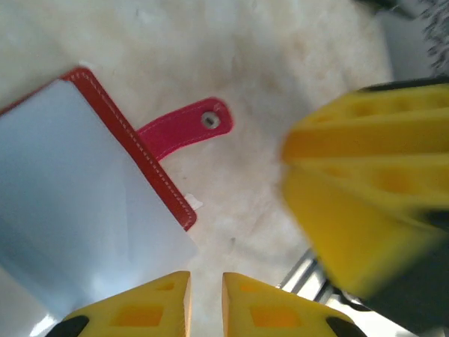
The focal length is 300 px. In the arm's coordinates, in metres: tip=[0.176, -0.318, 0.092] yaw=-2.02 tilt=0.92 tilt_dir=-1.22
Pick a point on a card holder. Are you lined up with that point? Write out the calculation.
Card holder: at (68, 192)
Going straight down, the gripper lands at: (115, 265)
Error right in the picture ≈ -0.025 m
Error up in the picture ≈ 0.033 m
Picture right, in the arm's axes = (cos(yaw), sin(yaw)) = (cos(-2.02), sin(-2.02)) = (-0.434, -0.901)
Picture up, in the arm's axes = (-sin(yaw), cos(yaw)) = (0.901, -0.434)
Move = error right × picture right + error up × picture up = -0.025 × (-0.434, -0.901) + 0.033 × (0.901, -0.434) = (0.041, 0.008) m
Goal = tip + move = (0.176, -0.318) + (0.041, 0.008) = (0.217, -0.310) m
Distance to move = √(0.041² + 0.008²) = 0.042 m
Lined up (within 0.02 m)? 0.042 ≥ 0.02, so no
